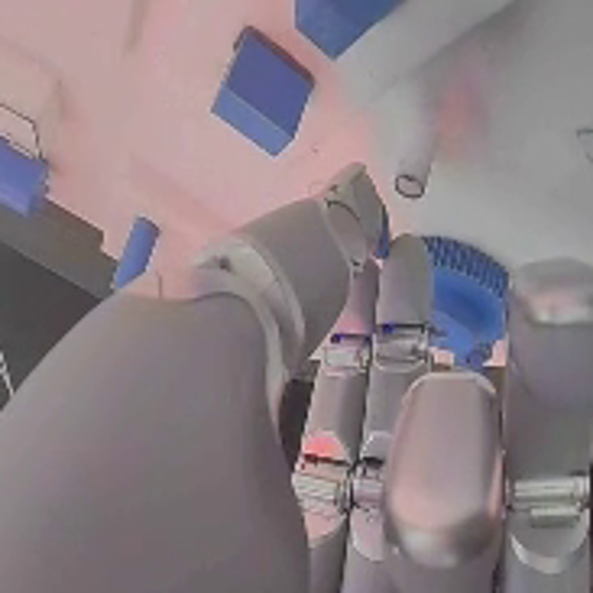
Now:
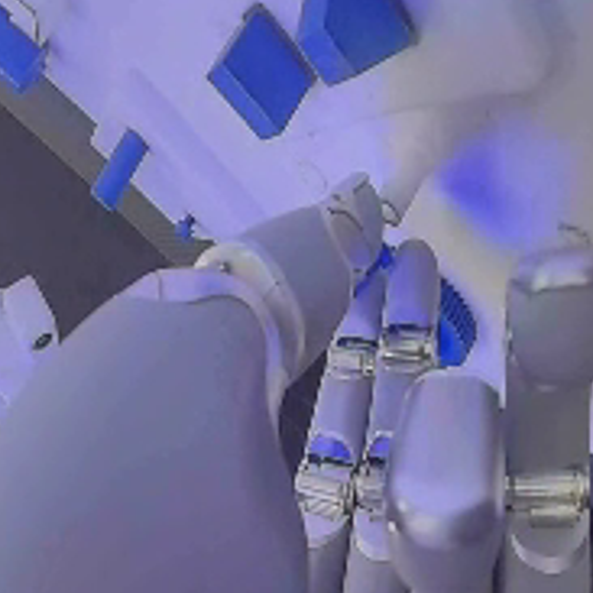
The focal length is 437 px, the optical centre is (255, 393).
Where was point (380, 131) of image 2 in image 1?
[385, 117]
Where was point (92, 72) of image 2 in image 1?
[95, 176]
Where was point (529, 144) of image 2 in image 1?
[529, 63]
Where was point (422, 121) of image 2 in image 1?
[424, 88]
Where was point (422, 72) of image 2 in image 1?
[414, 28]
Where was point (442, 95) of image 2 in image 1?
[438, 43]
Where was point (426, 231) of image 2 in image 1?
[449, 206]
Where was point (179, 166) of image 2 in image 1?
[195, 239]
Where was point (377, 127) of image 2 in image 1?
[382, 115]
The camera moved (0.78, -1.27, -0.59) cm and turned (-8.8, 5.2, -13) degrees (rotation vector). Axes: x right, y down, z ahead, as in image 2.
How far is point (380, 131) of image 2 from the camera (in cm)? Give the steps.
Same point in image 1: (385, 117)
Lens distortion: too large to triangulate
Depth by eye ≈ 11.7 cm
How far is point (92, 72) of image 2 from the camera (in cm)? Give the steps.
Same point in image 1: (95, 176)
Lens distortion: too large to triangulate
Depth by eye ≈ 22.8 cm
